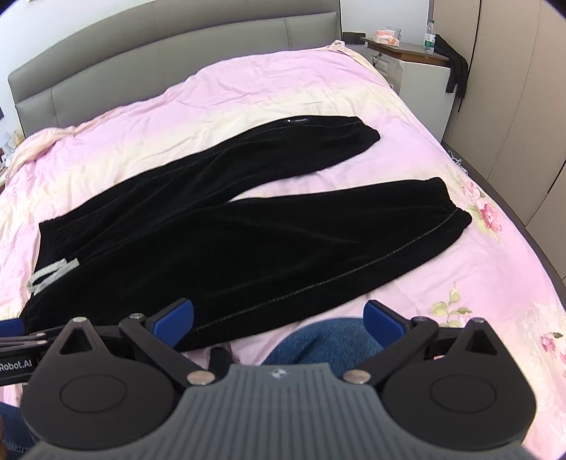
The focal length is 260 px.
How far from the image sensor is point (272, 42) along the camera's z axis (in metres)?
1.061

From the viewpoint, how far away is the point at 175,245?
409 millimetres

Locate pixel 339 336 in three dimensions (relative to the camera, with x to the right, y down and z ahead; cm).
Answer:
(4.1, 6.5, 17.1)

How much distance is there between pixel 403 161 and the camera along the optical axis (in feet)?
1.871

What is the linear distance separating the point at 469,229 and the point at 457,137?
1562 millimetres

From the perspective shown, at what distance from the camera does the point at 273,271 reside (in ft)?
1.318

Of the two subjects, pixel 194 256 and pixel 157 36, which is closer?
pixel 194 256

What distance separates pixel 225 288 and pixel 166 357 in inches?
12.83

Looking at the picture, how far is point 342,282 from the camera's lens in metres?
0.400

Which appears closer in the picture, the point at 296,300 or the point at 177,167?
the point at 296,300

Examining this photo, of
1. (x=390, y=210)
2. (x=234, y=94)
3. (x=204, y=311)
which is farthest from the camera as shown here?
(x=234, y=94)

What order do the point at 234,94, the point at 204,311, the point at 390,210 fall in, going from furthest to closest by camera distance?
the point at 234,94, the point at 390,210, the point at 204,311

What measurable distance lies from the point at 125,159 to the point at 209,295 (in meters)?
0.567

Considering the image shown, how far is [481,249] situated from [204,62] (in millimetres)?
1324

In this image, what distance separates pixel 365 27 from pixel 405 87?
53.7 centimetres

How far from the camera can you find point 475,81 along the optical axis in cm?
115.1

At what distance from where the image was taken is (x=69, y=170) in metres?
0.665

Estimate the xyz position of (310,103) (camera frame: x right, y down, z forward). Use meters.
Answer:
(0.095, -0.429, 0.737)

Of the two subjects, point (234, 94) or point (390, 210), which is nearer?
point (390, 210)

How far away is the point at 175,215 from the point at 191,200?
72 mm

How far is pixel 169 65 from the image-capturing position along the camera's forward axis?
997 mm

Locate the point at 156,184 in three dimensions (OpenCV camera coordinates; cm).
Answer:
(-29.8, -13.7, 58.1)

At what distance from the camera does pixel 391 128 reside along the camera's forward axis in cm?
67.2
